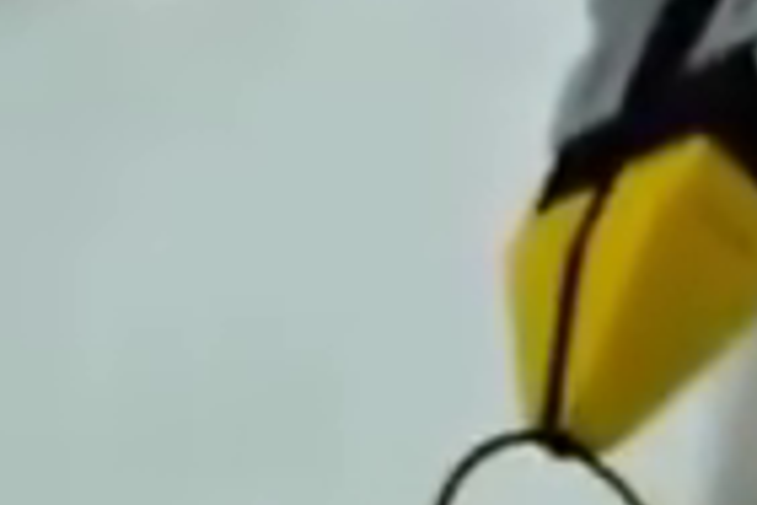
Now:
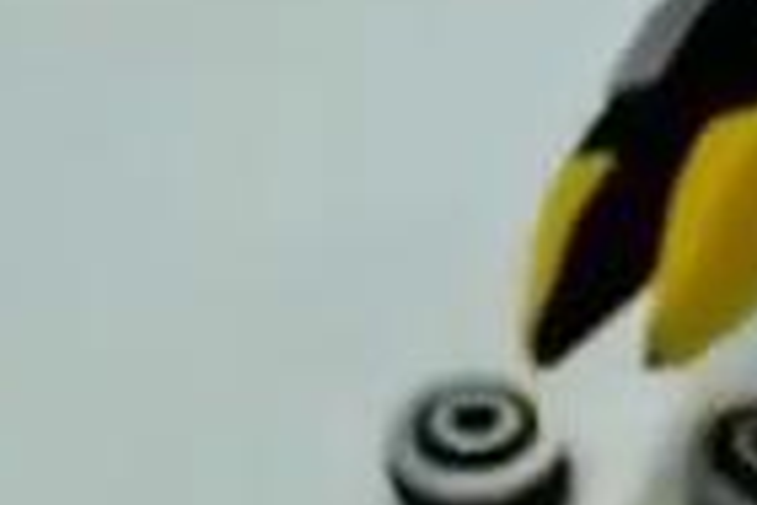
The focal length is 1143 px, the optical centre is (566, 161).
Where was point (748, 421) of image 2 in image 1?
out of view
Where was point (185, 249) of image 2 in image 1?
[4, 407]
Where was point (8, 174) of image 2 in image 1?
out of view
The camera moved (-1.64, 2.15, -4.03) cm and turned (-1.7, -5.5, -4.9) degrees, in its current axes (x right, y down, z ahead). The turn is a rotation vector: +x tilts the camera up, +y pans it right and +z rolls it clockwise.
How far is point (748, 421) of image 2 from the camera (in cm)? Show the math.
In image 1: out of view, so can't triangulate
Depth ≈ 26.2 cm
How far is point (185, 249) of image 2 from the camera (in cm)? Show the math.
In image 1: (4, 407)
Lens distortion: too large to triangulate
Depth ≈ 36.3 cm
